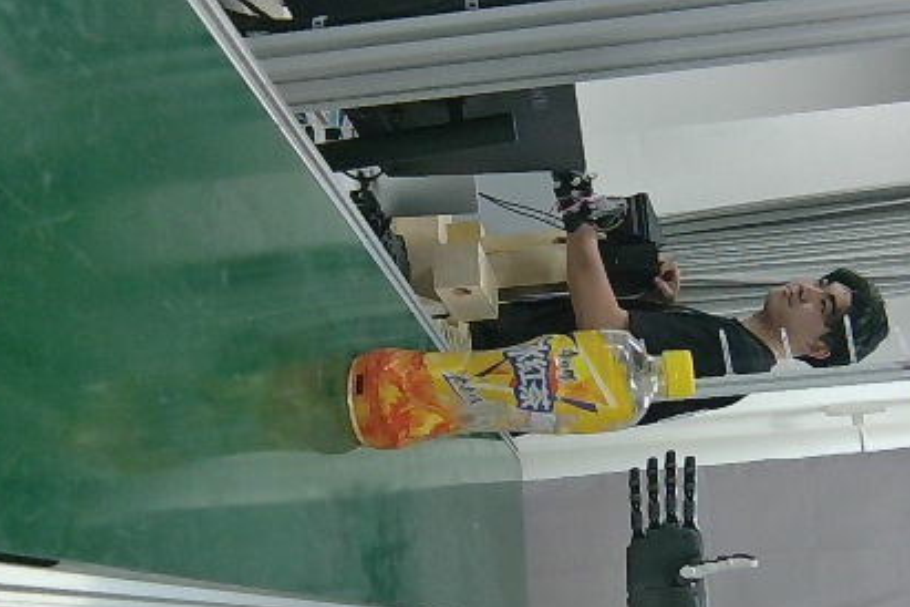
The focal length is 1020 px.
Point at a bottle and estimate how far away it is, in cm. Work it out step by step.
Location: (585, 382)
Endpoints: (517, 346), (524, 430)
Apparent size = √((524 - 517)² + (430 - 346)²) = 84 px
Real size ≈ 5.7 cm
Distance from the camera = focal length · real size / apparent size = 1020 · 5.7 / 84 = 69.2 cm
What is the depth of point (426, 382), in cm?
65.9
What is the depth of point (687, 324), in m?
2.092
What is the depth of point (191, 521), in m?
0.398
